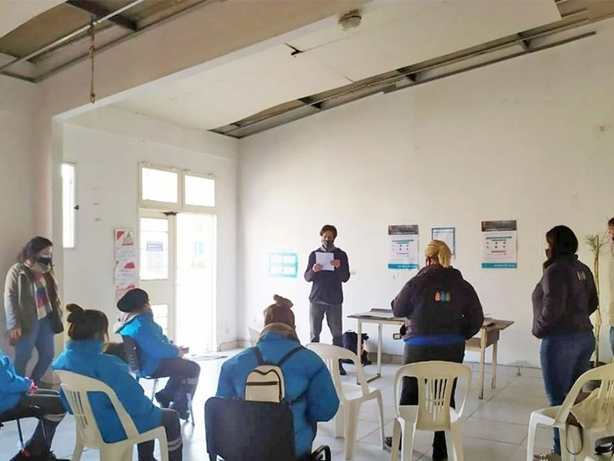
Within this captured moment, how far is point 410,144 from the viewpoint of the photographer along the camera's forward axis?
6921 mm

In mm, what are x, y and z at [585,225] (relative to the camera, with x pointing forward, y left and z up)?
(6050, -2987, 54)

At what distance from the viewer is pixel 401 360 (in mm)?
6907

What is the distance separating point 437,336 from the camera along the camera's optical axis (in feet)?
10.7

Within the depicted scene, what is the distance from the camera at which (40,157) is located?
5.29 metres

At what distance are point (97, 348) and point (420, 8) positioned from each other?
12.2ft

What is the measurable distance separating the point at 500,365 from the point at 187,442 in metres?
3.93

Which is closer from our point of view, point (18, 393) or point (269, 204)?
point (18, 393)

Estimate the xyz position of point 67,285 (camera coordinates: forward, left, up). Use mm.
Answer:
(5697, 2449, -562)

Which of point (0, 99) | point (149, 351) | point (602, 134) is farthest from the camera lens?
point (602, 134)

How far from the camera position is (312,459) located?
2327 mm

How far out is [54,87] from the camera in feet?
17.3

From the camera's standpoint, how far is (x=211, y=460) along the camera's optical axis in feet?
7.44

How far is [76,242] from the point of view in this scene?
5784mm

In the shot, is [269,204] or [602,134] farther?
[269,204]

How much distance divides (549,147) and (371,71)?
7.03 ft

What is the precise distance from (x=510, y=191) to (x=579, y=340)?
11.2ft

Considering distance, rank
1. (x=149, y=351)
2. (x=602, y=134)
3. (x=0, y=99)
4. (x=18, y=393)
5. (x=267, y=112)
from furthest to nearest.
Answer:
(x=267, y=112), (x=602, y=134), (x=0, y=99), (x=149, y=351), (x=18, y=393)

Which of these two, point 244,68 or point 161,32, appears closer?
point 161,32

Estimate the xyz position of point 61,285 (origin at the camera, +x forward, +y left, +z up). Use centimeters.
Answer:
(531, 235, -52)

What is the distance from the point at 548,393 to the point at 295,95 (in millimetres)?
4309

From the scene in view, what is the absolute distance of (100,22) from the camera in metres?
4.53

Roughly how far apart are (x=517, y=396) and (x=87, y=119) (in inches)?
201
